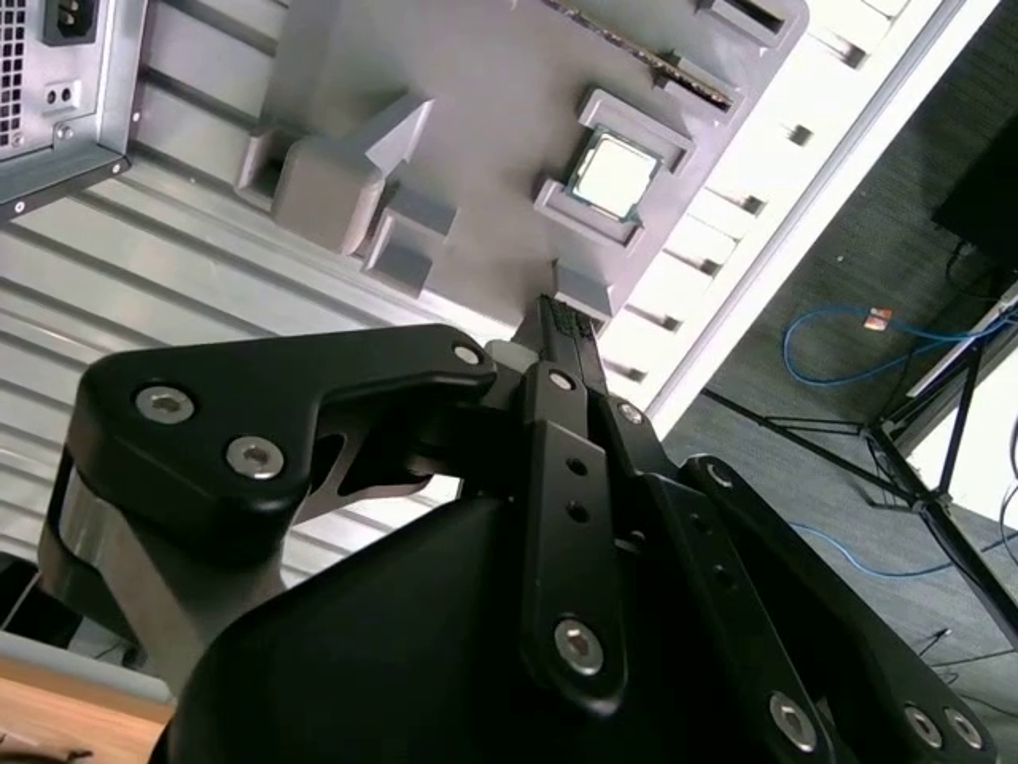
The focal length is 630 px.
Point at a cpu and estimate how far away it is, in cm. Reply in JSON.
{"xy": [616, 177], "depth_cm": 31.2}
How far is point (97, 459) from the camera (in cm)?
7.0
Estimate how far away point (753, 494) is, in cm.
11.7
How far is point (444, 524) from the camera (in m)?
0.081
